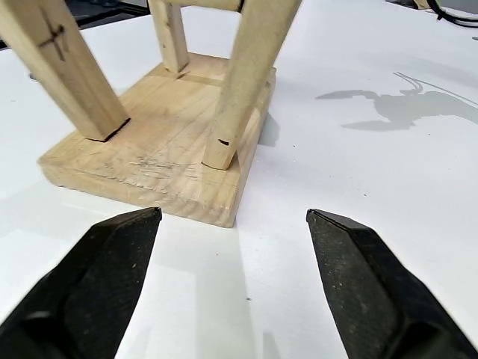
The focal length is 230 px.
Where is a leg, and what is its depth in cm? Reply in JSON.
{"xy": [39, 28], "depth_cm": 11.9}
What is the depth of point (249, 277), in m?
0.140
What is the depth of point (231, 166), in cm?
17.1
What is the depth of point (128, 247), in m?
0.073
